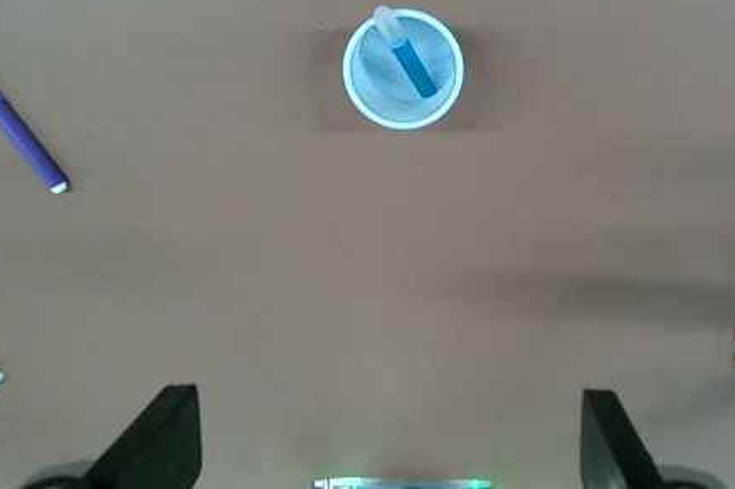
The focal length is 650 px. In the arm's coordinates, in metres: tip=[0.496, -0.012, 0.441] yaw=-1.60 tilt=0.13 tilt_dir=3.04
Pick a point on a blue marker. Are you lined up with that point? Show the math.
Blue marker: pixel (411, 61)
Spot straight below the gripper: (426, 114)
Gap right in the picture ≈ -0.011 m
Gap up in the picture ≈ 0.054 m
Picture right, in the arm's axes = (cos(yaw), sin(yaw)) = (cos(-1.60), sin(-1.60)) = (-0.029, -1.000)
Picture up, in the arm's axes = (-sin(yaw), cos(yaw)) = (1.000, -0.029)
Move = gap right × picture right + gap up × picture up = -0.011 × (-0.029, -1.000) + 0.054 × (1.000, -0.029) = (0.054, 0.009) m
Target = tip + move = (0.496, -0.012) + (0.054, 0.009) = (0.550, -0.003) m
Distance to move = √(0.054² + 0.009²) = 0.055 m
Lined up (within 0.02 m)? 0.055 ≥ 0.02, so no
